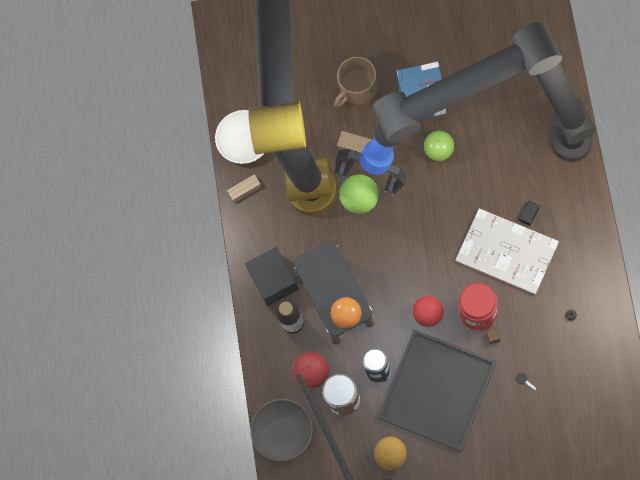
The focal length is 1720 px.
Operator: Please compute the straight-line distance between the spot at pixel column 366, row 371 and the bottle at column 290, row 317.
Robot: 0.20 metres
Operator: Give me the range from the camera to the block at column 244, row 188.
Robot: 3.97 metres
Operator: Find out if the can at column 341, row 394 is farther than 6 metres from the camera
Robot: No
Operator: Depth of the box at column 271, row 276 from the viewer?
Robot: 3.86 metres
Operator: Between the spot at pixel column 220, row 262 and the bottle at column 290, row 317, what's closest to the camera?
Robot: The bottle at column 290, row 317
Operator: does the spot at pixel column 95, row 366 exceed 2.8 metres in distance from the camera
Robot: Yes
Operator: Distance of the spot at pixel column 91, row 81 from the lens?
Robot: 4.97 metres
